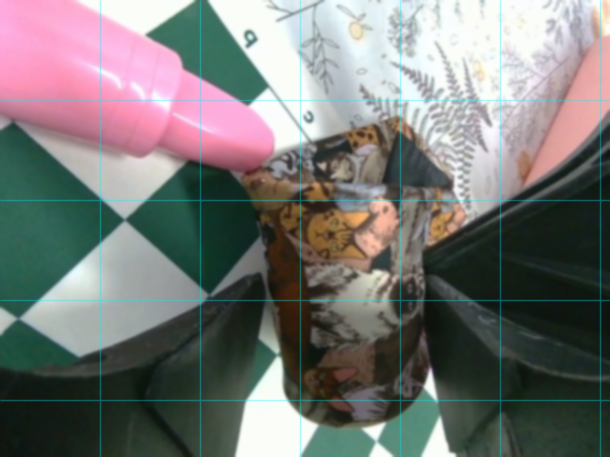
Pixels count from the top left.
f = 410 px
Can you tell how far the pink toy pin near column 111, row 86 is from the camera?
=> approximately 102 millimeters
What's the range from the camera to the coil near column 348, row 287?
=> approximately 102 millimeters
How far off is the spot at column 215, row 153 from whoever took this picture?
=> approximately 126 millimeters
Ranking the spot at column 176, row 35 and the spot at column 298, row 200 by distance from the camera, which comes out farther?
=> the spot at column 176, row 35
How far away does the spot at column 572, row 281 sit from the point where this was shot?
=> approximately 119 millimeters
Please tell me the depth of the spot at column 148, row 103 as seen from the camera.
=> approximately 107 millimeters
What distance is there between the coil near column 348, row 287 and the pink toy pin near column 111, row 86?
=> approximately 75 millimeters
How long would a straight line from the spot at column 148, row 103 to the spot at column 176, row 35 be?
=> approximately 48 millimeters
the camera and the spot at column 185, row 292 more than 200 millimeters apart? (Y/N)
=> N
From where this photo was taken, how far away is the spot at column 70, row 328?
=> approximately 121 millimeters
